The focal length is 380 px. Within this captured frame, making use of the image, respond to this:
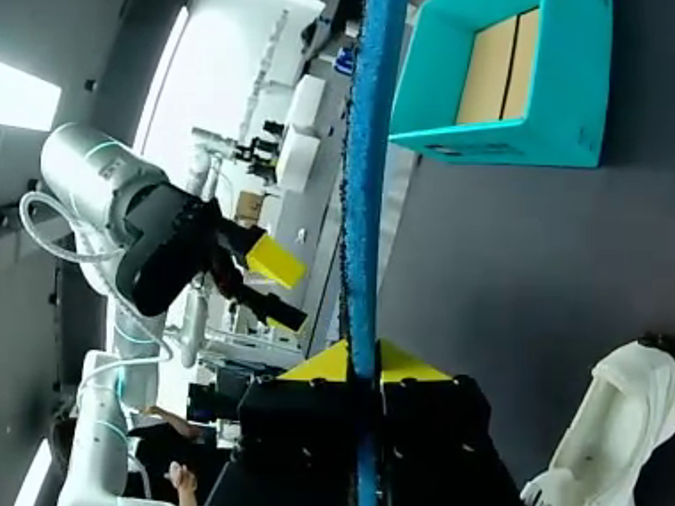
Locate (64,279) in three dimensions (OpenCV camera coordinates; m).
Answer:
(-3.809, 0.508, 4.199)

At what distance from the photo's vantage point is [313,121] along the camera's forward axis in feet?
7.341

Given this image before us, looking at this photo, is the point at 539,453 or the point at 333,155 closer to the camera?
the point at 539,453

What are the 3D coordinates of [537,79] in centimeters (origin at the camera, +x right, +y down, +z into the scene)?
(19.8, -16.9, 30.2)

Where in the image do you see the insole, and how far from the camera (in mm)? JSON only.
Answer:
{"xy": [372, 141], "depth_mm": 67}

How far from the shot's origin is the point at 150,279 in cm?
29.2

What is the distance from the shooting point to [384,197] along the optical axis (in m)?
0.952

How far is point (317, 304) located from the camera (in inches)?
53.11

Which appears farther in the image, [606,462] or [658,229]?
[658,229]

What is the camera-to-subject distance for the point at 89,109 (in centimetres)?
377.5

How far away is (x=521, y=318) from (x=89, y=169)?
0.547 meters

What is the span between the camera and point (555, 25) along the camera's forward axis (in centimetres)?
29.5

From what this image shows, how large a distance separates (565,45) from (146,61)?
495.4 centimetres

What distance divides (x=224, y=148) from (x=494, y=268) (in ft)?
4.383

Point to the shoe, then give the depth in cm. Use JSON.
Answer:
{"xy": [610, 448], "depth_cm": 21.9}

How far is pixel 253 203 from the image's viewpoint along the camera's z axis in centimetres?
455.6

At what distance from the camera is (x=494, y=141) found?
1.354 ft

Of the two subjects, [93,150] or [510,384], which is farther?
[510,384]

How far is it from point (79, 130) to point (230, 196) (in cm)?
424.5
